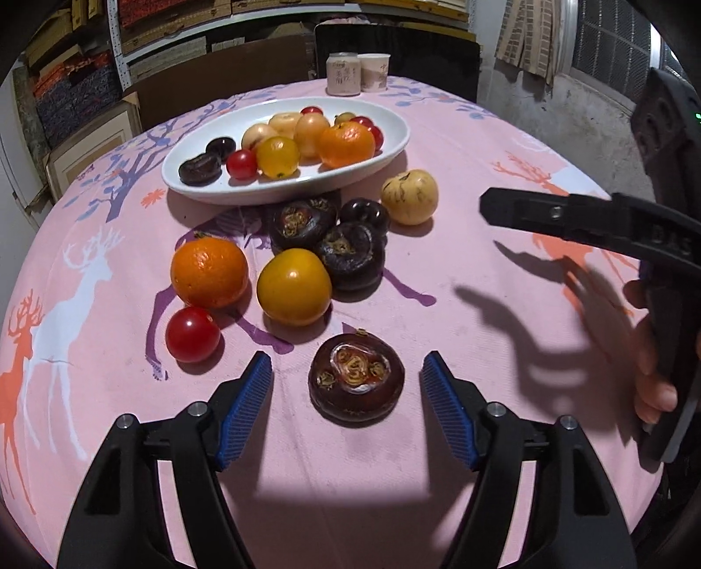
### Suppose the image is cut in two down the middle and only the left piece is saved. Is the red tomato at pixel <193, 335> in the saved piece?
Yes

### If I tell someone standing where the camera is to look right of the dark chestnut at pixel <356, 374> to find the red tomato at pixel <193, 335>, is that correct advice?
No

